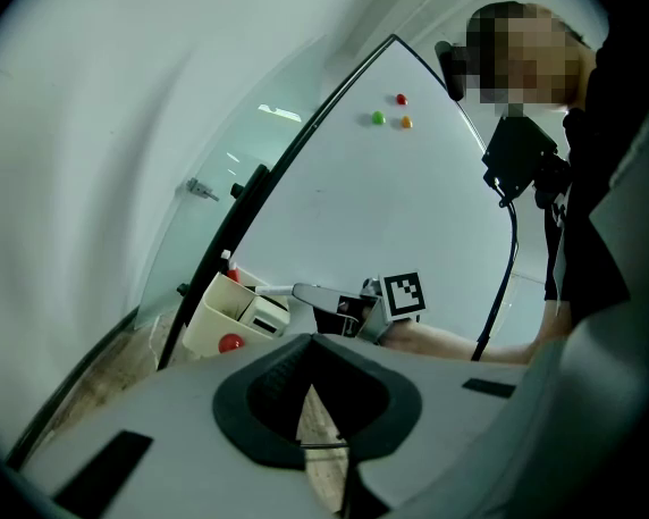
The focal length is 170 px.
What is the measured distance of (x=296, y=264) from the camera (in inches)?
11.97

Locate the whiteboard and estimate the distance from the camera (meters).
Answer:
(399,209), 0.348 meters

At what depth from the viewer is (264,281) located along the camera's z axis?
293 mm

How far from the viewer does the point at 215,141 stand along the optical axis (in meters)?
0.667

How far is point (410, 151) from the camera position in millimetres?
326

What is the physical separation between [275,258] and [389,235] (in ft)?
0.783

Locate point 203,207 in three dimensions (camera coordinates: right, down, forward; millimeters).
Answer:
(-652, -280, 772)

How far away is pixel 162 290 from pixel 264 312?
115.1 centimetres

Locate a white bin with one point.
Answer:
[208, 320]

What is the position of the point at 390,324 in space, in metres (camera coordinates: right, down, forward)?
(0.086, 0.084, 0.211)

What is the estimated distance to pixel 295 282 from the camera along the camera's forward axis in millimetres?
311

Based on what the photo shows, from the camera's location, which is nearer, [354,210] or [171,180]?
[354,210]

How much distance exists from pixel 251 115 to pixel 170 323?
4.998 feet

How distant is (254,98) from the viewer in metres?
0.712

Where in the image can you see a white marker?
[268,290]

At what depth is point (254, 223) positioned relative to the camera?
265 mm

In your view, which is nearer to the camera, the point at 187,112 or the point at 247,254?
the point at 247,254

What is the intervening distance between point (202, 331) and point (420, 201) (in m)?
0.475

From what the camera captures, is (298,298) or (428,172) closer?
(298,298)

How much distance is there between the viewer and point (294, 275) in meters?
0.308
